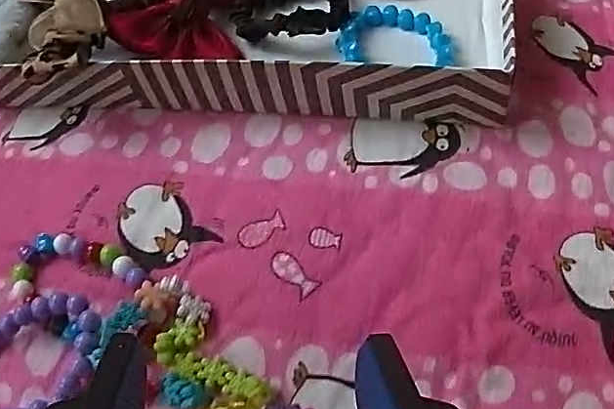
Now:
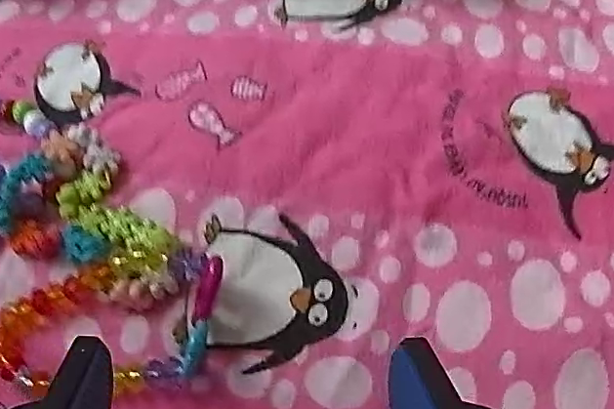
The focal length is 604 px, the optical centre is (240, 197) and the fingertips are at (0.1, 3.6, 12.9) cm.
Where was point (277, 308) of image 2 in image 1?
out of view
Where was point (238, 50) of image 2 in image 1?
[313, 198]
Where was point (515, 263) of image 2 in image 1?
[564, 396]
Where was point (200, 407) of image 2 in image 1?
out of view
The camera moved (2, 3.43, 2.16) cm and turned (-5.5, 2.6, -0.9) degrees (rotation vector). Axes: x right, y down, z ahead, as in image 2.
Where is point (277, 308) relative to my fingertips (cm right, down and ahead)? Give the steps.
In image 1: out of view, so can't triangulate
Estimated depth ≈ 18.0 cm
Right of the camera = (x - centre x) · depth / focal length = (277 - 240) · 18.0 / 604 = 1.1 cm
Down from the camera = (y - centre y) · depth / focal length = (308 - 197) · 18.0 / 604 = 3.3 cm
Offset = (right, down, depth) - fingertips = (1.1, 3.3, 18.0) - (0.1, 3.6, 12.9) = (1.0, -0.3, 5.1) cm
Would the fingertips close on that exact spot? no
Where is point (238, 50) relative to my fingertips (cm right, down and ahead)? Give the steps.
In image 1: (313, 198)
Lens distortion: small
Corrected for the turn = (313, 198) rotated by (5.5, -2.6, 0.9) degrees = (286, 141)
Parallax in y = 141 - 50 = 91 px
Pixels from centre = 141 - 197 = -56 px
Depth = (focal length · move down - pixels from centre · move ahead) / parallax = (604 · 3.43 - (-56) · 2.16) / 91 = (2071.72 - (-120.96)) / 91 = 2192.68 / 91 = 24.1 cm
Right of the camera = (x - centre x) · depth / focal length = (238 - 240) · 24.1 / 604 = -0.1 cm
Down from the camera = (y - centre y) · depth / focal length = (50 - 197) · 24.1 / 604 = -5.9 cm
Offset = (right, down, depth) - fingertips = (-0.1, -5.9, 24.1) - (0.1, 3.6, 12.9) = (-0.2, -9.5, 11.2) cm
Would the fingertips close on that exact spot? no
